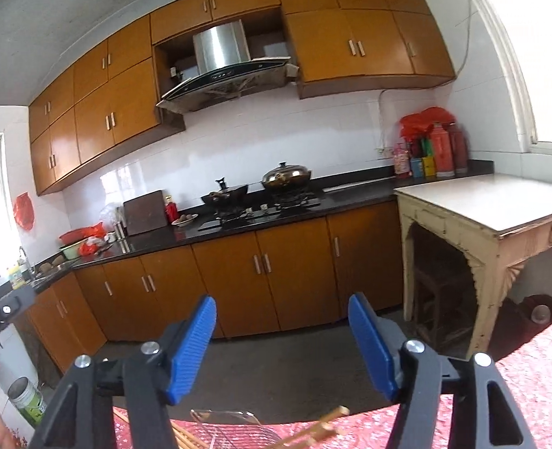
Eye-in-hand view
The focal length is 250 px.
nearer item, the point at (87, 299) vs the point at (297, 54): The point at (297, 54)
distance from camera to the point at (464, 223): 0.58 m
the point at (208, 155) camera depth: 1.70 m
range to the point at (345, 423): 0.29 m
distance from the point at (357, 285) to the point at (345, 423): 1.07 m
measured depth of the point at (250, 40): 1.48 m
